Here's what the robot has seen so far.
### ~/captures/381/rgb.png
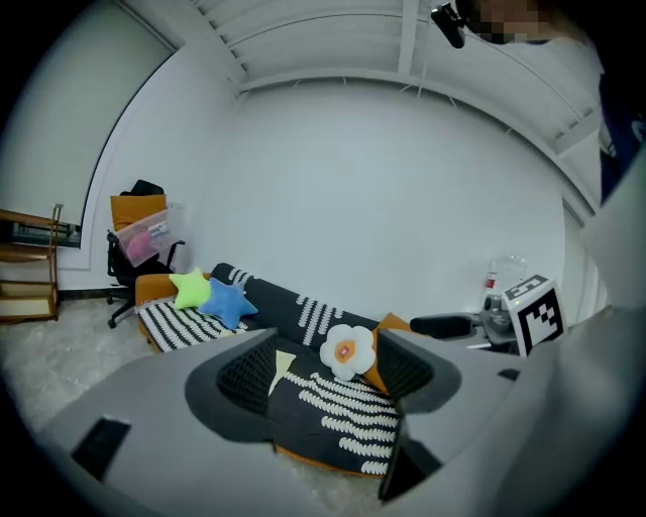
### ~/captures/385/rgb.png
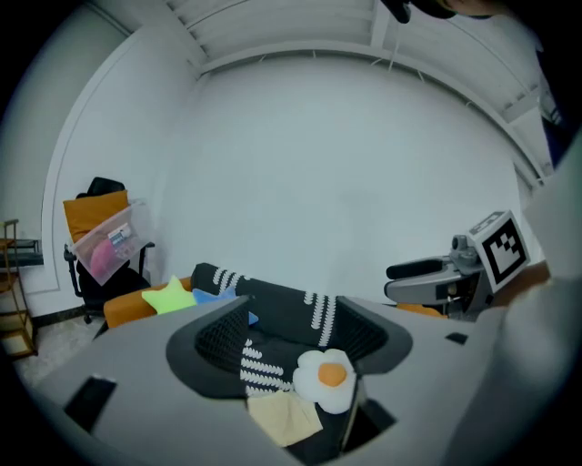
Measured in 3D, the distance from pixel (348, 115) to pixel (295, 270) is 109.9 centimeters.
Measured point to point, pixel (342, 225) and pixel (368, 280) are 36.2 centimeters apart.
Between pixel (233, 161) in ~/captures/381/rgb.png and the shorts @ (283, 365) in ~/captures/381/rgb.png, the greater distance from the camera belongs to pixel (233, 161) in ~/captures/381/rgb.png.
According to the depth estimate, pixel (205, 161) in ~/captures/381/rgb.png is 132.5 centimeters from the camera.
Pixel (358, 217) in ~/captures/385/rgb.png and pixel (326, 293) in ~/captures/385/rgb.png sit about 47.7 centimeters from each other.
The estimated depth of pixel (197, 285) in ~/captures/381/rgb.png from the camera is 78.9 centimeters.
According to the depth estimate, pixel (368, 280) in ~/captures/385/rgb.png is 71.3 centimeters from the camera.
